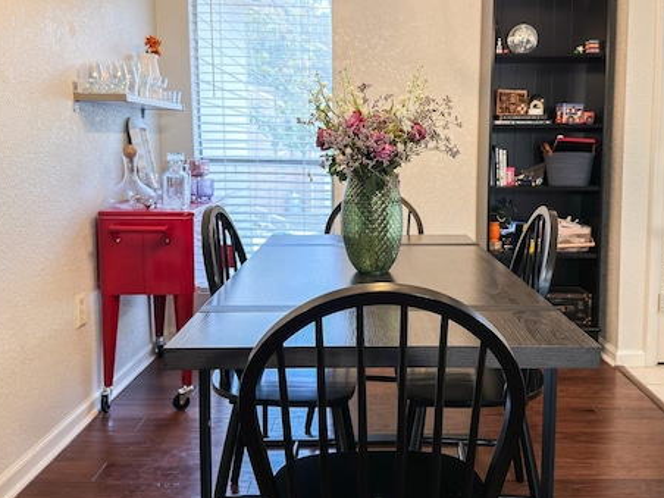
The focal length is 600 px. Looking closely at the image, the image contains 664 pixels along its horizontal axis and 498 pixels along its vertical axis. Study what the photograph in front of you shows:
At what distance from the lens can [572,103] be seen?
10.8 ft

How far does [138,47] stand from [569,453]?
2.79 m

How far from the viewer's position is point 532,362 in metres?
1.18

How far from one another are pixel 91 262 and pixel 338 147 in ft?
4.89

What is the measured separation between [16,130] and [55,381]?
945 mm

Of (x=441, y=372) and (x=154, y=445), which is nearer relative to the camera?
(x=441, y=372)

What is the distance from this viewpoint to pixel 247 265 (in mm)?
1972

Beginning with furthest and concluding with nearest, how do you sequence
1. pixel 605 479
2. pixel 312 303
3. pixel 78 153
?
pixel 78 153, pixel 605 479, pixel 312 303

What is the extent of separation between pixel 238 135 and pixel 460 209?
4.56ft

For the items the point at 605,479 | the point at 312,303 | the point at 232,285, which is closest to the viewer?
the point at 312,303

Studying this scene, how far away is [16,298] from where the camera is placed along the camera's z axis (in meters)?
2.12

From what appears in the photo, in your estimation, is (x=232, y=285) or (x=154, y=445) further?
(x=154, y=445)

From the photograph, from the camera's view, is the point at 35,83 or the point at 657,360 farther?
the point at 657,360

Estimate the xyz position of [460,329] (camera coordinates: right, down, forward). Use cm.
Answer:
(28, 18, 130)

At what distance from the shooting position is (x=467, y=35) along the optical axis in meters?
3.34

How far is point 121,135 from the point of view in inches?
117

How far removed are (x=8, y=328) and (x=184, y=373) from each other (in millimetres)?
830

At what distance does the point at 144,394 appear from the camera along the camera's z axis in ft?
9.41

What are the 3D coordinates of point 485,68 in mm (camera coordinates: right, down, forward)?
(850, -1000, 3194)

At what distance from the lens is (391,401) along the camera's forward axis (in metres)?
2.68

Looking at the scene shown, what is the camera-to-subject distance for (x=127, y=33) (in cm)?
300

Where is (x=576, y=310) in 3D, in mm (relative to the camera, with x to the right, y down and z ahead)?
(1359, 343, 3245)

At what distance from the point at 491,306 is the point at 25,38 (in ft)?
5.92
